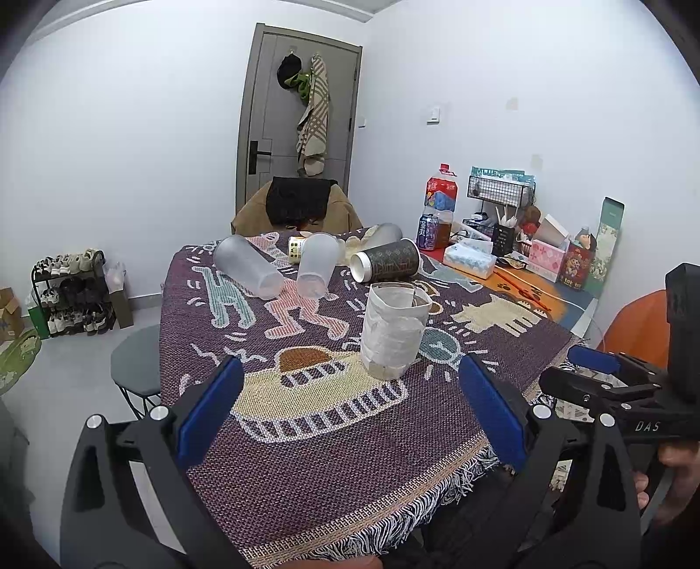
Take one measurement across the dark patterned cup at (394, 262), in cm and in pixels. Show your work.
Real size ≈ 15.7 cm
Opposite edges: (352, 275), (420, 255)
Size in pixels = √((420 - 352)² + (275 - 255)²) = 71 px
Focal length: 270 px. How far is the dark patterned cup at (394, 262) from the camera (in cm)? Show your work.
Distance from the camera = focal length × real size / size in pixels = 270 × 15.7 / 71 = 59.7 cm
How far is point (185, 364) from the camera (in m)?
0.26
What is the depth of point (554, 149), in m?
0.77
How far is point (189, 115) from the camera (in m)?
1.28
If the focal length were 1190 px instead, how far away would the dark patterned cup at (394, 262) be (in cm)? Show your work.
Distance from the camera = focal length × real size / size in pixels = 1190 × 15.7 / 71 = 263.1 cm
